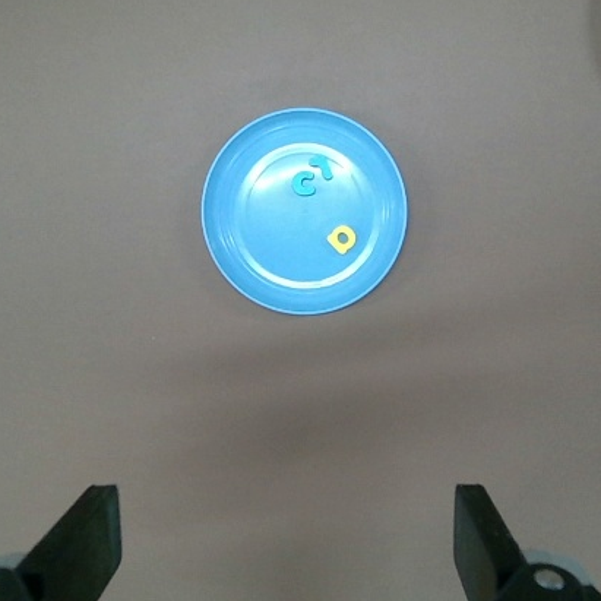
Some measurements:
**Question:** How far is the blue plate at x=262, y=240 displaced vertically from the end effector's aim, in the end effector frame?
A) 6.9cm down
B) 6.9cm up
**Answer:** B)

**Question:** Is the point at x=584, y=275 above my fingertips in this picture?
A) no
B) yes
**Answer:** B)

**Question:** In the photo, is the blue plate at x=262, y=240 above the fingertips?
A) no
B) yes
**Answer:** B)

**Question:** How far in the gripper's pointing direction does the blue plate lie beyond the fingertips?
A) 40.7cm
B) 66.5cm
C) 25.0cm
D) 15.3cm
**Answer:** A)

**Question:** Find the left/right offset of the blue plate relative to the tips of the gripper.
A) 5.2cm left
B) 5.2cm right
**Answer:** A)

